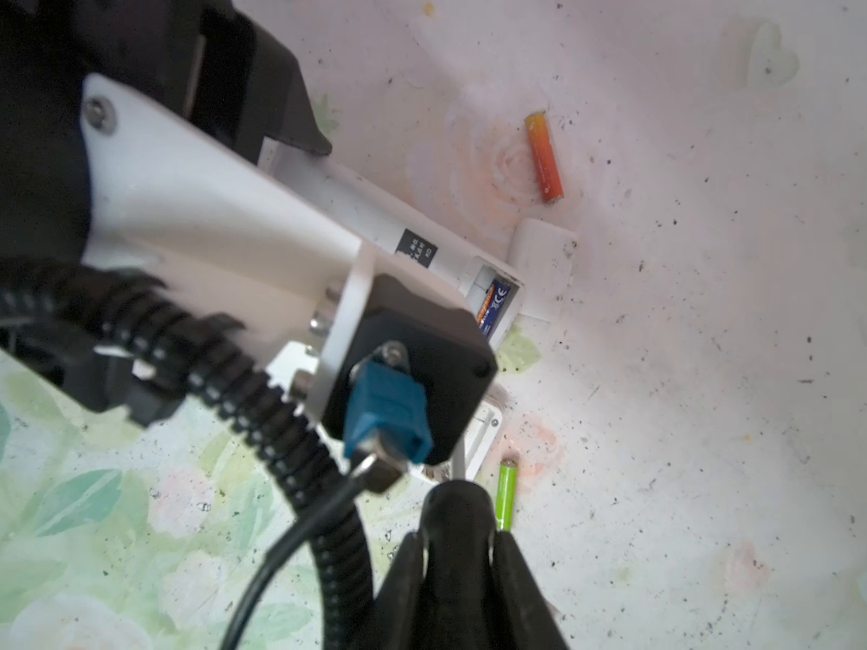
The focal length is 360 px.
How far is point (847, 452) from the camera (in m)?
0.243
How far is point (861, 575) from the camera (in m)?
0.256
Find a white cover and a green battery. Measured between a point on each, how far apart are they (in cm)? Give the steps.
White cover: at (544, 253), depth ≈ 20.2 cm
Green battery: at (505, 494), depth ≈ 21.0 cm
Offset across the image ≈ 13.0 cm
Depth offset = 21.0 - 20.2 = 0.8 cm
Straight-line distance = √(offset across the image² + depth offset²) = √(13.0² + 0.8²) = 13.0 cm
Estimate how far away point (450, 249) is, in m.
0.188
